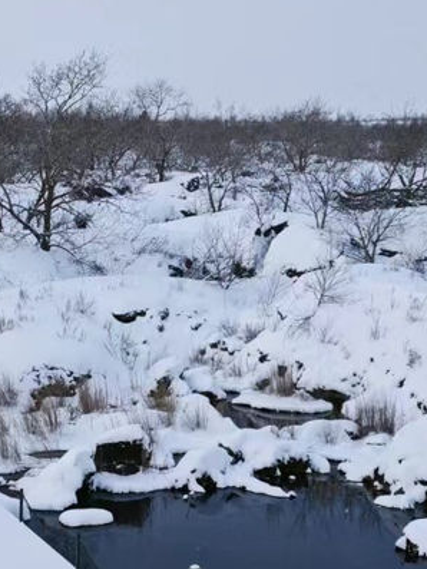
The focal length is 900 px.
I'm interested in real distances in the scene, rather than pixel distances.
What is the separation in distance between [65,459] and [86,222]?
20.3 m

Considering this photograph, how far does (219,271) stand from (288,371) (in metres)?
8.58

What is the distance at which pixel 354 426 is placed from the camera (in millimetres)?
24018

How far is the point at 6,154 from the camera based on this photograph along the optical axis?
39.8m

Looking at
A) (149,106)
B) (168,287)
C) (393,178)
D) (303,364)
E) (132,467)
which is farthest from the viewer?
(149,106)

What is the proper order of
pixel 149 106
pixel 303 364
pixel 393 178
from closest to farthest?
1. pixel 303 364
2. pixel 393 178
3. pixel 149 106

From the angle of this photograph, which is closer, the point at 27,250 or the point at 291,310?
the point at 291,310

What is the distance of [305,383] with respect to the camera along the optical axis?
27307 mm

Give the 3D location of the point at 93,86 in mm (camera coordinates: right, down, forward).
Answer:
(-5694, -9270, 44237)

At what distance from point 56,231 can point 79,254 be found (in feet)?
5.66

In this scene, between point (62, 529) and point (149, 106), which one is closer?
point (62, 529)

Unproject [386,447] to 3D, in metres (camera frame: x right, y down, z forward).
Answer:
(4.18, 3.95, 21.72)

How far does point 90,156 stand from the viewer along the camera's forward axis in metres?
44.5

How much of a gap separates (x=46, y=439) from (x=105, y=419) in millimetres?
1791

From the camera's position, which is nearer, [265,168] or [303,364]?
[303,364]

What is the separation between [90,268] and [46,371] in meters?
10.3

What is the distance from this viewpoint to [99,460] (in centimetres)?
2144

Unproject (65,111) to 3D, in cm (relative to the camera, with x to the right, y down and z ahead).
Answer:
(-703, -811, 4396)

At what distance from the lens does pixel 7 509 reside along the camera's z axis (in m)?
17.0

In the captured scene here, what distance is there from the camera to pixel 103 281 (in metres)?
33.0

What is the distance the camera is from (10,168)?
40.0 meters

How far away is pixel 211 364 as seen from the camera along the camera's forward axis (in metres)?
29.9

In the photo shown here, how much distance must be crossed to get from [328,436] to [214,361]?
7.42 meters
